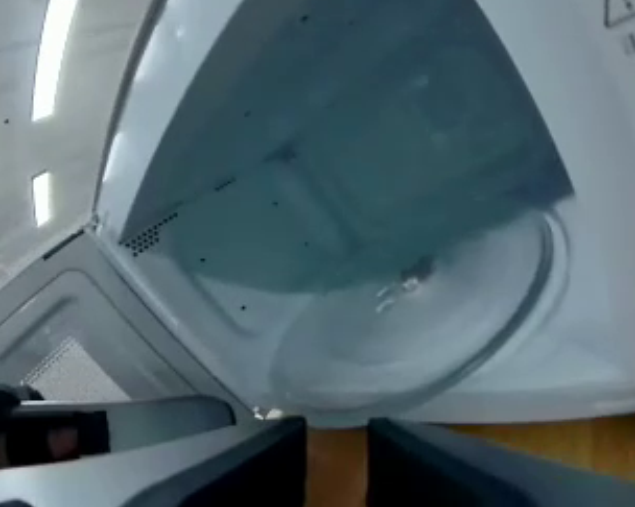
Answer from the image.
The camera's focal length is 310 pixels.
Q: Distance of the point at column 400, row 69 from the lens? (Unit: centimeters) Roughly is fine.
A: ~28 centimeters.
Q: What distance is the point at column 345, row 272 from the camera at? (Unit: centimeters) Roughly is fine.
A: ~37 centimeters.
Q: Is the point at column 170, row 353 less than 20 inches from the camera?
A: Yes.
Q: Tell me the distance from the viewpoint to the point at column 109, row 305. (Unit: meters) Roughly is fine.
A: ~0.23 meters.
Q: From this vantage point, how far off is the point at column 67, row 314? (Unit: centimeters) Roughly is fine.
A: ~21 centimeters.
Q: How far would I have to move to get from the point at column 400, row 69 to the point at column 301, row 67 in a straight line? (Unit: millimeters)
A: ~108 millimeters.
